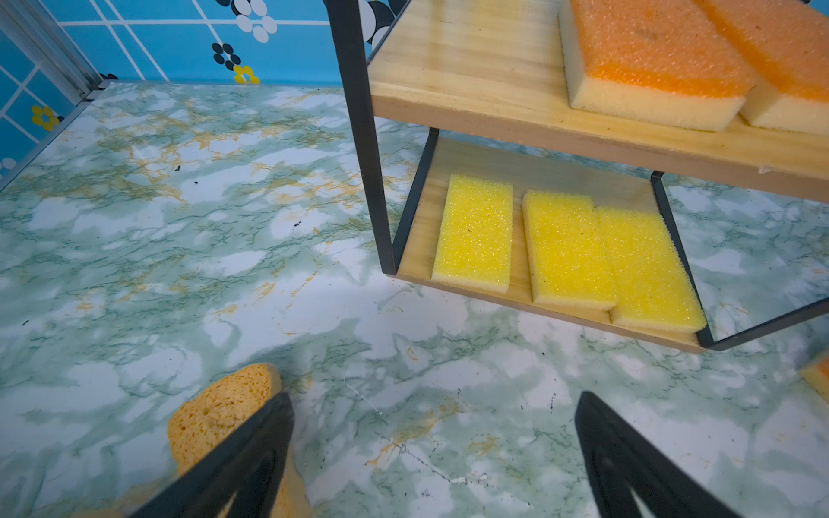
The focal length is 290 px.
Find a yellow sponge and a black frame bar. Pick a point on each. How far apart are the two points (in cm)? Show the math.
Yellow sponge: pixel (473, 256), depth ≈ 26.0 cm
Black frame bar: pixel (758, 331), depth ≈ 21.0 cm
Offset across the image ≈ 20.5 cm
Depth offset = 26.0 - 21.0 = 5.0 cm
Total distance = √(offset across the image² + depth offset²) = √(20.5² + 5.0²) = 21.1 cm
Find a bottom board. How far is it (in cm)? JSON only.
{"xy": [464, 159], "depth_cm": 36.3}
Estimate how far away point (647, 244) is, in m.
0.280
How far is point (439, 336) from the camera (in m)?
0.254
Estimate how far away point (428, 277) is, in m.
0.273
